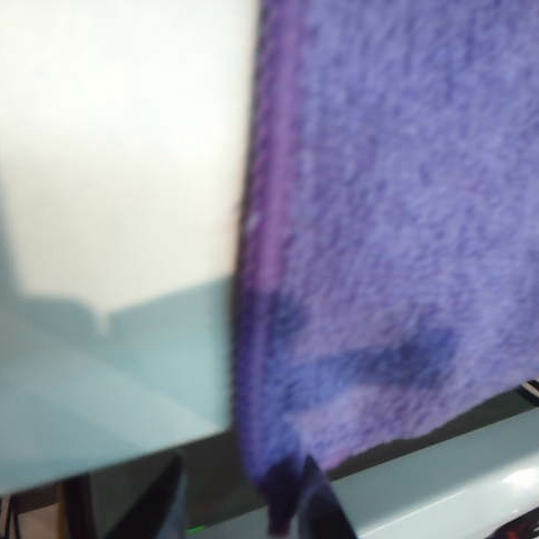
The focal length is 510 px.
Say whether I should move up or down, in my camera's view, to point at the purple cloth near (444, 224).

up

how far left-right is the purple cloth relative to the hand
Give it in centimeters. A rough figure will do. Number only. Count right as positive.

3

